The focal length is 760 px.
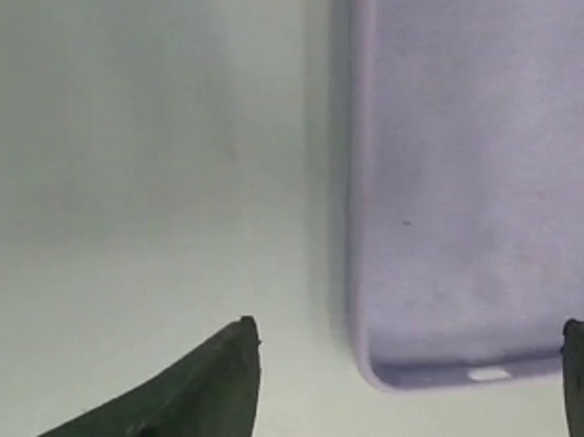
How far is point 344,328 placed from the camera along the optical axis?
19.3 cm

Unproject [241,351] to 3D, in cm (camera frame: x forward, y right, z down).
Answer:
(13.7, -0.9, 2.4)

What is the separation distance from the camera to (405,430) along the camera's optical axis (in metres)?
0.208

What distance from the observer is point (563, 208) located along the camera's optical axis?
0.618 ft

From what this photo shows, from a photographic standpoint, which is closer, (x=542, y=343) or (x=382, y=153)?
(x=382, y=153)

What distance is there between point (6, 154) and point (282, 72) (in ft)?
0.195

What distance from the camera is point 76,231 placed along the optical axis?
0.175 m

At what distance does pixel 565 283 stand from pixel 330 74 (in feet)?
0.284

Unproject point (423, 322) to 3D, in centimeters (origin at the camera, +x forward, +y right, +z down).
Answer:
(19.5, 3.5, 2.7)

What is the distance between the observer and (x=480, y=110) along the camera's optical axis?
176mm

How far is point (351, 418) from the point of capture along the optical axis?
0.667 ft

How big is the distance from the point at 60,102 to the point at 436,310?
0.101m

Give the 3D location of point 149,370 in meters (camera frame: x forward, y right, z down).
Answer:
(0.190, -0.034, 0.037)

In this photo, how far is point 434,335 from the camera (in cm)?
19.7

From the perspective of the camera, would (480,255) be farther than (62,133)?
Yes

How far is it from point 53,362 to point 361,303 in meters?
0.074

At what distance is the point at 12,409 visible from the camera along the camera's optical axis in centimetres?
18.9

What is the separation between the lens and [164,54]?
0.164 meters

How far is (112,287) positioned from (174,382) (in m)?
0.072

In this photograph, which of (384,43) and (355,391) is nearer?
(384,43)

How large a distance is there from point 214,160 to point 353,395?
2.93 inches
